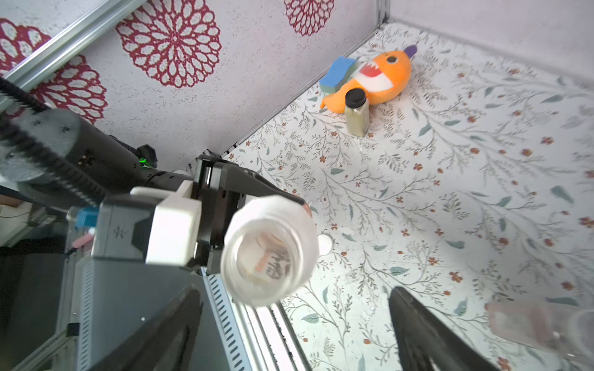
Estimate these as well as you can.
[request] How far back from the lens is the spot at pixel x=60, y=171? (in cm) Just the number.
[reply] 10.7
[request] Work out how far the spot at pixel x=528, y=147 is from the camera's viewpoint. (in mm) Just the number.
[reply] 381
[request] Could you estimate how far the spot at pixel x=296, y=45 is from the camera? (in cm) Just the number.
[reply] 64.1
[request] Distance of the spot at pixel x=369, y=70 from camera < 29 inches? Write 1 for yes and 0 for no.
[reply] 1
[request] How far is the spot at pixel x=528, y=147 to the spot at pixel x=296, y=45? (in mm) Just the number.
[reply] 599
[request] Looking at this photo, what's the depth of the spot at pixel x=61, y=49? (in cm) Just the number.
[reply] 37.6
